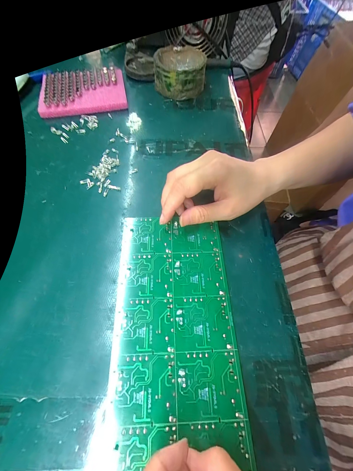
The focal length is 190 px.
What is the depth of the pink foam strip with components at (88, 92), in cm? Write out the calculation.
Endpoints: (38, 98), (125, 90)
Real span ~ 15.0 cm
Span in the image = sqrt((125 - 38)**2 + (98 - 90)**2) = 87 px
Distance = focal length * real span / span in the image = 190 * 15.0 / 87 = 32.8 cm
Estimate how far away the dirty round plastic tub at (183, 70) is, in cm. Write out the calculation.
Endpoints: (180, 46), (180, 101)
Real span ~ 10.0 cm
Span in the image = 101 - 46 = 55 px
Distance = focal length * real span / span in the image = 190 * 10.0 / 55 = 34.5 cm
